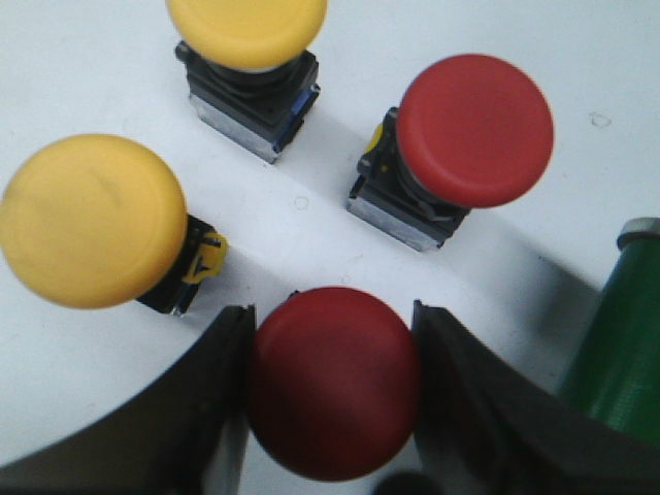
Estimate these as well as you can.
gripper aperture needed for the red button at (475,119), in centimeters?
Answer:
3.8 cm
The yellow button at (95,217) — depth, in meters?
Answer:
0.108 m
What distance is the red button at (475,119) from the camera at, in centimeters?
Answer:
12.2 cm
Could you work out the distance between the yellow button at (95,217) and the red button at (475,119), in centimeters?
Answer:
8.9 cm
